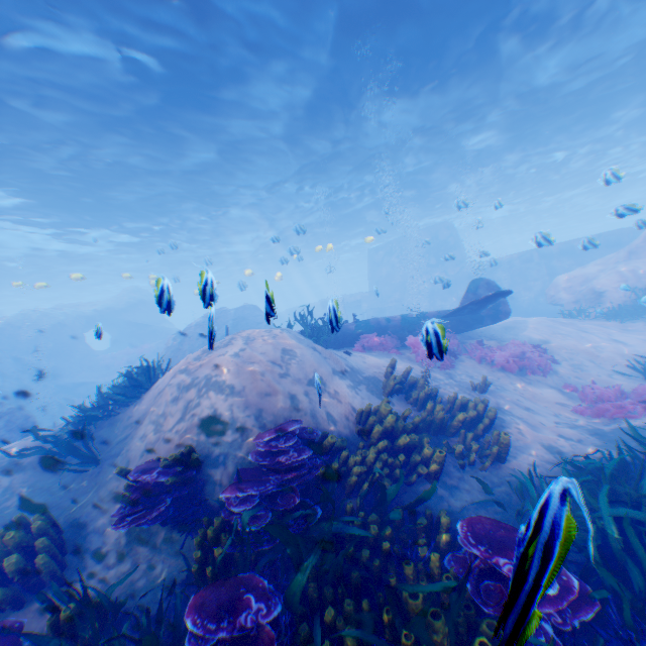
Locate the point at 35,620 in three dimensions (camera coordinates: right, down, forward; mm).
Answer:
(-3747, 3879, 4215)

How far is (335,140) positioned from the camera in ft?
54.5

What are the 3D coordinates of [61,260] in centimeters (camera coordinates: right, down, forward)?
(-2330, -552, 2873)

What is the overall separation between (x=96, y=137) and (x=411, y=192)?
20.9m

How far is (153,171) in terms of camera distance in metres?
16.7

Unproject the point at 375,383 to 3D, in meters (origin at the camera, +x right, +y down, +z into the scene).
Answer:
(1.33, 1.51, 8.11)

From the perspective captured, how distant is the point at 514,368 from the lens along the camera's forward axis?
1042cm

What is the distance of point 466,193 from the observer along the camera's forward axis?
93.6 feet

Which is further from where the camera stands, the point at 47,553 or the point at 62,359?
the point at 62,359

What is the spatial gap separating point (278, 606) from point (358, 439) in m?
3.23

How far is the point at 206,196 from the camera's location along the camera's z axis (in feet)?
67.6

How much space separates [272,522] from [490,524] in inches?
112

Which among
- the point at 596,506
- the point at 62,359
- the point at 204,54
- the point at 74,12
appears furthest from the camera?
the point at 62,359

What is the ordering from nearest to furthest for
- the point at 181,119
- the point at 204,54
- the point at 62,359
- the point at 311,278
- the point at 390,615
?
1. the point at 390,615
2. the point at 204,54
3. the point at 181,119
4. the point at 62,359
5. the point at 311,278

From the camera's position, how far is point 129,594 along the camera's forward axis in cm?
432

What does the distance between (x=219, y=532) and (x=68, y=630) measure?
1762 millimetres

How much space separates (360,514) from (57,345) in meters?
29.2

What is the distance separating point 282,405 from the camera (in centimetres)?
625

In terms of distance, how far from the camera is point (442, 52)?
1192 cm

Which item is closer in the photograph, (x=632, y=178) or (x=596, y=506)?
(x=596, y=506)

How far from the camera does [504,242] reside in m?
61.7

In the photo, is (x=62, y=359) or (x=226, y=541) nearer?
(x=226, y=541)

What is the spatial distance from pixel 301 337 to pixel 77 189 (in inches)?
657
